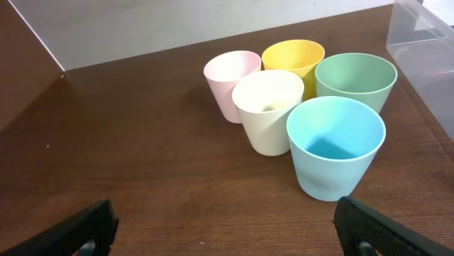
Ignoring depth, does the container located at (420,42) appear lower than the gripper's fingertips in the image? no
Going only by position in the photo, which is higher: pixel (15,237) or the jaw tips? the jaw tips
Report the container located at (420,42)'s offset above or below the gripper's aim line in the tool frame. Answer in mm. up 42 mm
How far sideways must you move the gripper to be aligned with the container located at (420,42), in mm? right 248 mm
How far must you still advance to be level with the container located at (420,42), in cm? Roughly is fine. 24 cm
